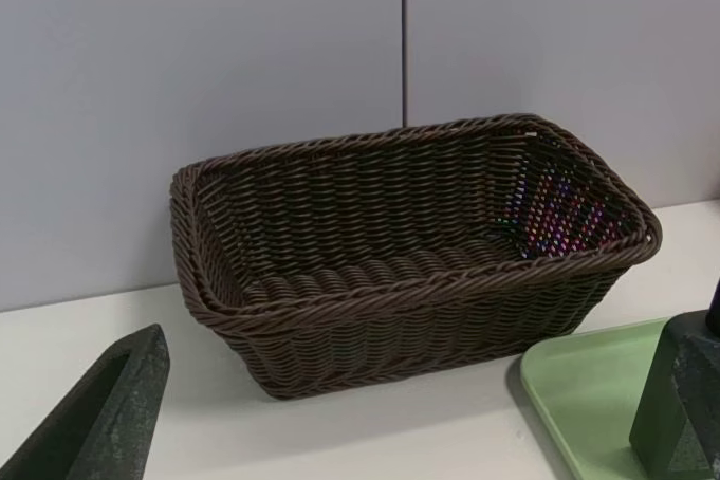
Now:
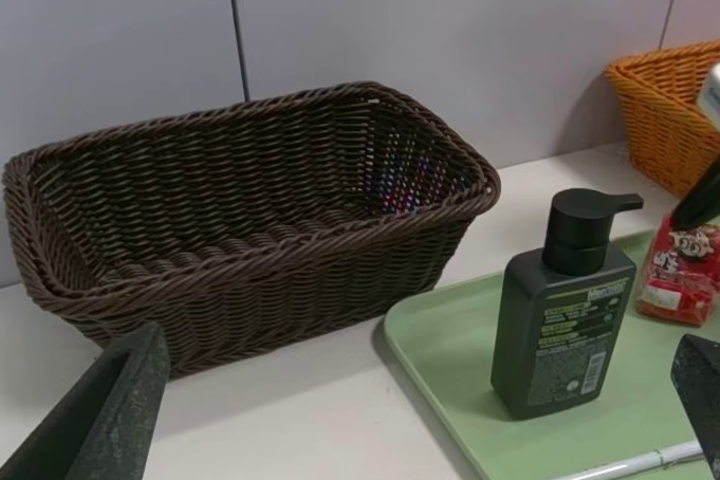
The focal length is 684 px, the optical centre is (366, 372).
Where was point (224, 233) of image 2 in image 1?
[367, 253]
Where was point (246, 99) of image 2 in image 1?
[404, 125]
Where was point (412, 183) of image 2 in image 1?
[563, 221]
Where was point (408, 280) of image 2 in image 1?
[551, 322]
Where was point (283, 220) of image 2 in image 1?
[426, 245]
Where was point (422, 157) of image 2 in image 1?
[577, 195]
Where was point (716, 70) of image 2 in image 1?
moved
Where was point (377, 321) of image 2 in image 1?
[513, 360]
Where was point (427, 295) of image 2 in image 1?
[569, 339]
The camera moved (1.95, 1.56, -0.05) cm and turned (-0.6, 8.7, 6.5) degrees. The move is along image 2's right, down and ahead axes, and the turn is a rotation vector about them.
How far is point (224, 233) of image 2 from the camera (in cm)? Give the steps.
Match in image 1: (367, 253)
Lens distortion: small
Without the rotation = (367, 253) rotated by (0.6, -8.7, -6.5) degrees = (248, 251)
Parallax in x = 248 - 224 = 24 px
Pixels from centre = 248 - 366 = -118 px
Depth = (focal length * move right - pixels from centre * move ahead) / parallax = (684 * 1.95 - (-118) * (-0.05)) / 24 = (1333.8 - 5.9) / 24 = 1327.9 / 24 = 55.3 cm
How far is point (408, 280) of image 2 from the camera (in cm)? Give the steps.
Match in image 1: (551, 322)
Lens distortion: small
Without the rotation = (551, 322) rotated by (0.6, -8.7, -6.5) degrees = (436, 302)
Parallax in x = 436 - 408 = 28 px
Pixels from centre = 436 - 366 = 70 px
Depth = (focal length * move right - pixels from centre * move ahead) / parallax = (684 * 1.95 - 70 * (-0.05)) / 28 = (1333.8 - (-3.5)) / 28 = 1337.3 / 28 = 47.8 cm
